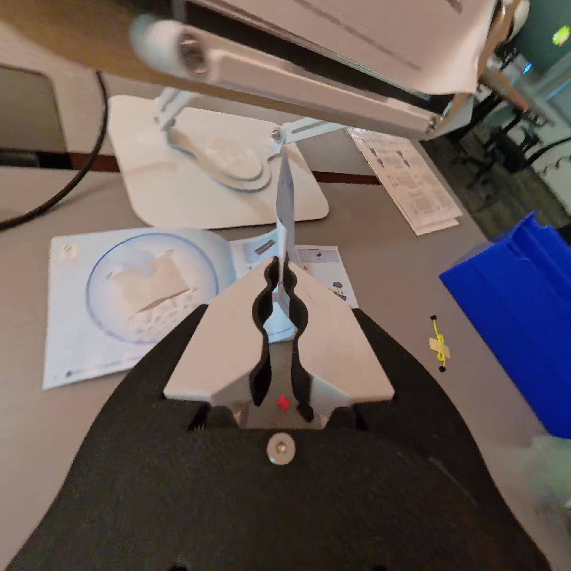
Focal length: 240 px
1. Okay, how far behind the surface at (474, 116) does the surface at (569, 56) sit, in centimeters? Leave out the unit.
111.6
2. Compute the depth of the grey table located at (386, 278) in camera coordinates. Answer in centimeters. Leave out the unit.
31.9
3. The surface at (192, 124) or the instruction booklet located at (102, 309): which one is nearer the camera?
instruction booklet located at (102, 309)
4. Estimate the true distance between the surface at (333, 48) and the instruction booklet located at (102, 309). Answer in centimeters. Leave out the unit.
20.3
